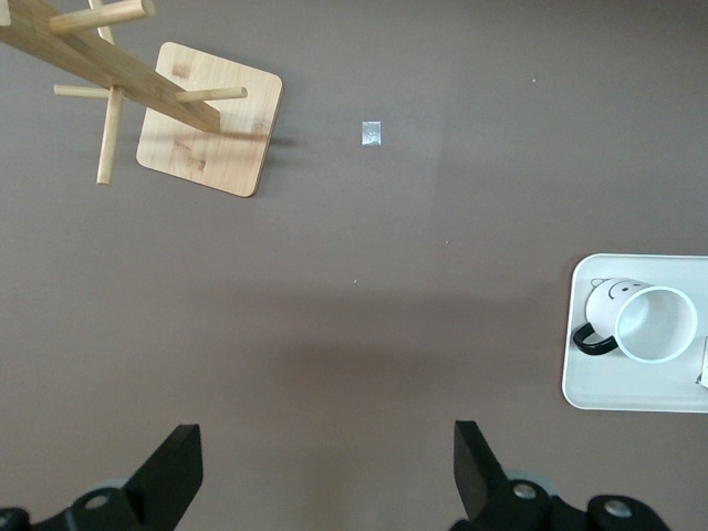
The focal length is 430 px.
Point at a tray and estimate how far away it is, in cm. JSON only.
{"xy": [611, 381], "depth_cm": 59.6}
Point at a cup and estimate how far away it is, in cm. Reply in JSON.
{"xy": [643, 320], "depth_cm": 57.2}
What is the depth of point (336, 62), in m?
0.541
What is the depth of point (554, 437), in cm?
61.1
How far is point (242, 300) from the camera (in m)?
0.592
